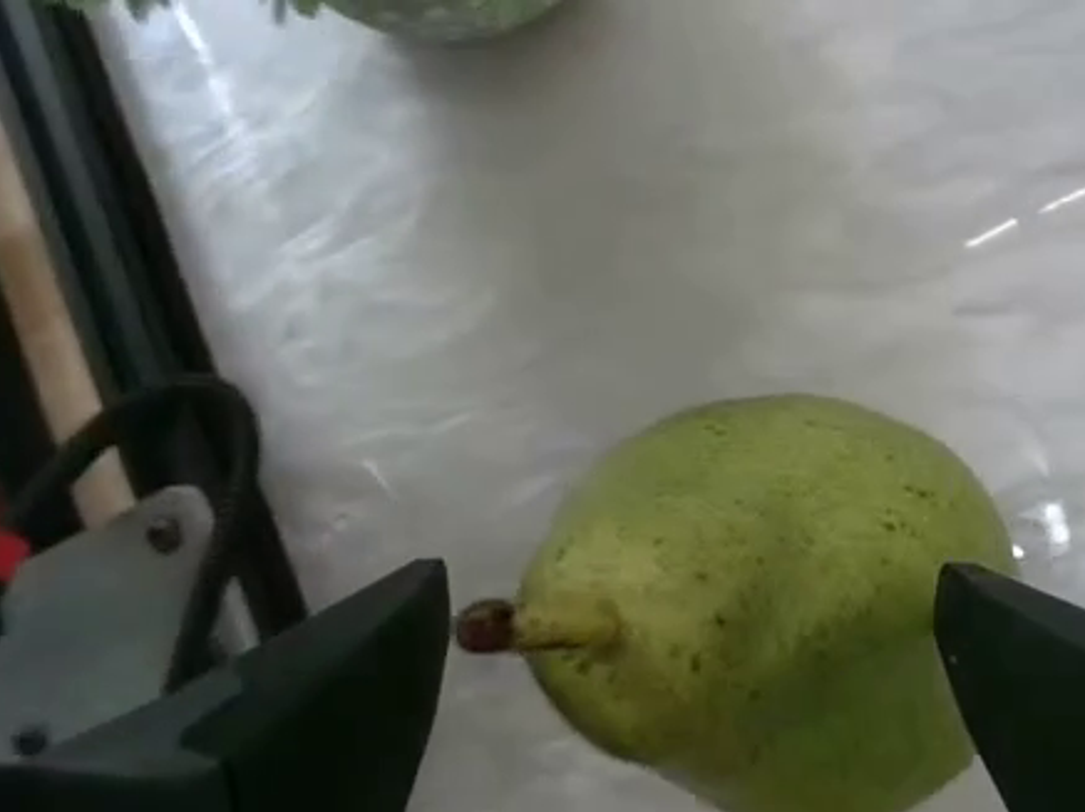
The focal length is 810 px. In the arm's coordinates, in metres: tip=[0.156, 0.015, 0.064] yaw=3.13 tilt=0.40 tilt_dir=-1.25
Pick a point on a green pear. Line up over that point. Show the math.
Green pear: pixel (778, 609)
Going straight down, the gripper lands at: (697, 594)
Offset right in the picture ≈ 0.011 m
Offset up in the picture ≈ -0.002 m
Picture right, in the arm's axes = (cos(yaw), sin(yaw)) = (cos(3.13), sin(3.13)) = (-1.000, 0.012)
Picture up, in the arm's axes = (-sin(yaw), cos(yaw)) = (-0.012, -1.000)
Move = offset right · picture right + offset up · picture up = 0.011 · (-1.000, 0.012) + (-0.002) · (-0.012, -1.000) = (-0.011, 0.002) m
New position = tip + move = (0.156, 0.015) + (-0.011, 0.002) = (0.145, 0.017) m
Distance to move = √((-0.011)² + 0.002²) = 0.011 m
Lined up to begin with (within 0.02 m)? 0.011 < 0.02, so yes
